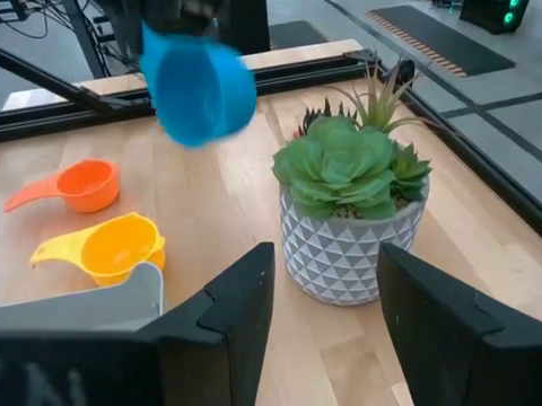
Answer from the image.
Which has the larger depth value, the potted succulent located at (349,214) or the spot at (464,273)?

The spot at (464,273).

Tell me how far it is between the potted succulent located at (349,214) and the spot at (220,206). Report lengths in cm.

23.6 centimetres.

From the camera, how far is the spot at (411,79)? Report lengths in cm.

68.6 centimetres.

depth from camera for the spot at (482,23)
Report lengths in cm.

318.1 centimetres.

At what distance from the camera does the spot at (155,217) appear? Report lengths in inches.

18.8 inches.

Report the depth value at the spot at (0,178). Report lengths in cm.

57.0 centimetres.

